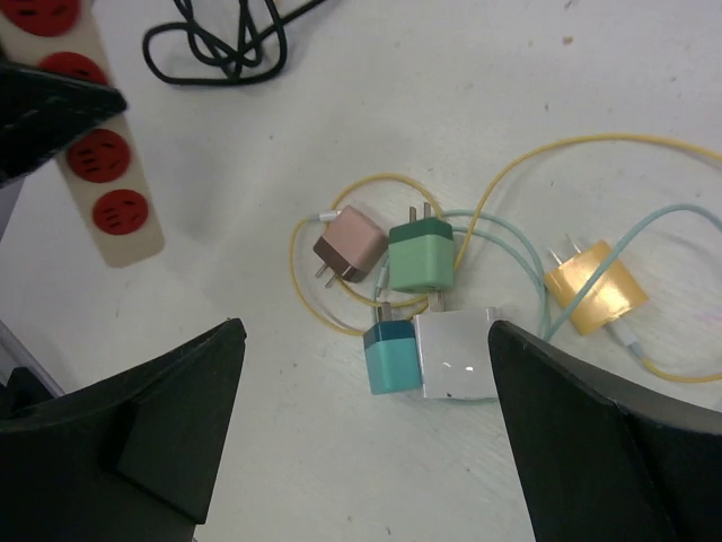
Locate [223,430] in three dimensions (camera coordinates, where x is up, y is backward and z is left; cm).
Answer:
(-4.5, -13.0, 4.3)

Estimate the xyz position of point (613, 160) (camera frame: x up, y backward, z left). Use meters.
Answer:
(0.074, -0.279, -0.154)

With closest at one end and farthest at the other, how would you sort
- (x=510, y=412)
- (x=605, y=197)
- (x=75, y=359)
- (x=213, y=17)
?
(x=510, y=412)
(x=605, y=197)
(x=213, y=17)
(x=75, y=359)

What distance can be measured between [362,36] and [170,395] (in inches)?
14.12

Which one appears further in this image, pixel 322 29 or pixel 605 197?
pixel 322 29

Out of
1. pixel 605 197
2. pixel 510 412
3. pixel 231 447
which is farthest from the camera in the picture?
pixel 231 447

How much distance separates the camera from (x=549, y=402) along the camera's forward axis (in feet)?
0.326

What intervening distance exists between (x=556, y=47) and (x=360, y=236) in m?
0.187

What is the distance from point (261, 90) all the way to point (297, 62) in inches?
1.71

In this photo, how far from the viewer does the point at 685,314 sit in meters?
0.254

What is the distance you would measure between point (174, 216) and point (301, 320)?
188mm

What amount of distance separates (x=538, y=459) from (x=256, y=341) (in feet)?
1.018

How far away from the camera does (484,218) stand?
0.310 metres

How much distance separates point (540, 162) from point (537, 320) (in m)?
0.106

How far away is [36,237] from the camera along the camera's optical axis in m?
0.548

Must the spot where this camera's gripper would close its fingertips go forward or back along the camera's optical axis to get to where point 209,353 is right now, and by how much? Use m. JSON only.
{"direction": "back", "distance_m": 0.031}

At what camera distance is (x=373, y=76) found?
362 millimetres

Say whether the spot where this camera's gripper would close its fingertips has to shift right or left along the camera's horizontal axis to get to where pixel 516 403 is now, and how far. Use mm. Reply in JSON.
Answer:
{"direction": "right", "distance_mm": 42}

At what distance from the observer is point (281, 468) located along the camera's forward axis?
0.359 metres

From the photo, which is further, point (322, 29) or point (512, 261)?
point (322, 29)

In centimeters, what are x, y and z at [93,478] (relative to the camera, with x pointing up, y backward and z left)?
(-3.2, -7.0, 4.4)

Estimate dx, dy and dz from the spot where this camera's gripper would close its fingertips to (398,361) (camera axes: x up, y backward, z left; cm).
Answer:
(-3.6, -13.5, -2.0)

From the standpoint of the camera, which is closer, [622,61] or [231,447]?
[622,61]

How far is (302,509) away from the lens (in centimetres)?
34.7

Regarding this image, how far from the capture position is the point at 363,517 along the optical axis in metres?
0.324

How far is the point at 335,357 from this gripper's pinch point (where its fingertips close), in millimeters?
206

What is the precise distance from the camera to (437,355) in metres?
0.285
